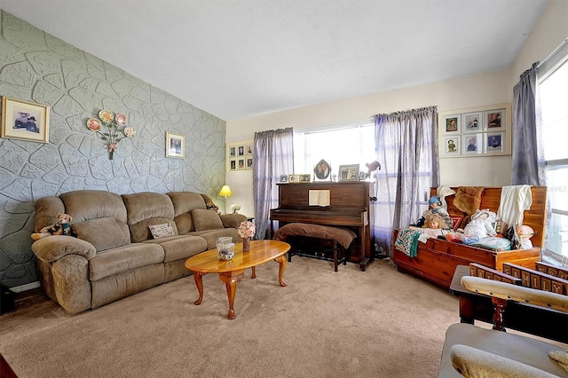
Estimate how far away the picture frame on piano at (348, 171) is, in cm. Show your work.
Edges: (338, 172), (359, 172)
Real span ≈ 33.4 cm
Span in the image = 359 - 338 = 21 px
Focal length ≈ 240 px
Distance from the camera = focal length · real span / span in the image = 240 · 33.4 / 21 = 381.7 cm
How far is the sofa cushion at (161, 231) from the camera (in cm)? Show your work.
Edges: (150, 232), (173, 229)
Real span ≈ 32.9 cm
Span in the image = √((173 - 150)² + (232 - 229)²) = 23 px
Distance from the camera = focal length · real span / span in the image = 240 · 32.9 / 23 = 343.3 cm
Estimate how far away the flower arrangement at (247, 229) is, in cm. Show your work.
Edges: (237, 229), (255, 229)
Real span ≈ 20.1 cm
Span in the image = 255 - 237 = 18 px
Distance from the camera = focal length · real span / span in the image = 240 · 20.1 / 18 = 268.0 cm
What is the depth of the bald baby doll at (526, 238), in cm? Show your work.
Edges: (525, 225), (525, 249)
Real span ≈ 22.3 cm
Span in the image = 249 - 225 = 24 px
Distance from the camera = focal length · real span / span in the image = 240 · 22.3 / 24 = 223.0 cm
